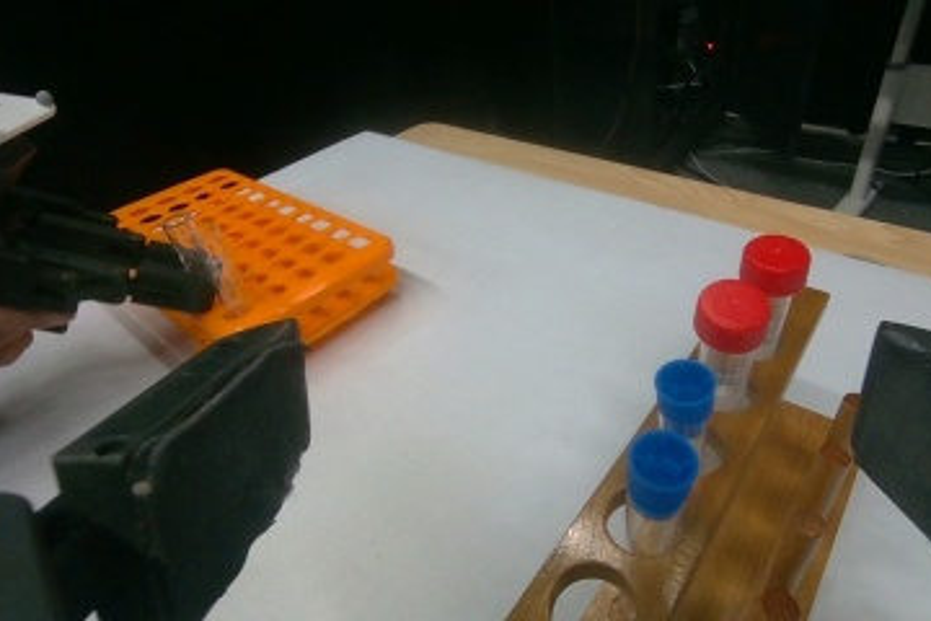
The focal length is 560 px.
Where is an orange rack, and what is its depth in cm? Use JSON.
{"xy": [311, 260], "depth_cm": 37.0}
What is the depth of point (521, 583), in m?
0.24
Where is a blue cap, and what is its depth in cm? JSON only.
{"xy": [665, 467], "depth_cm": 13.2}
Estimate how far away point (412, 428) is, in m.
0.31
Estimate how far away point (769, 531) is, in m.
0.23
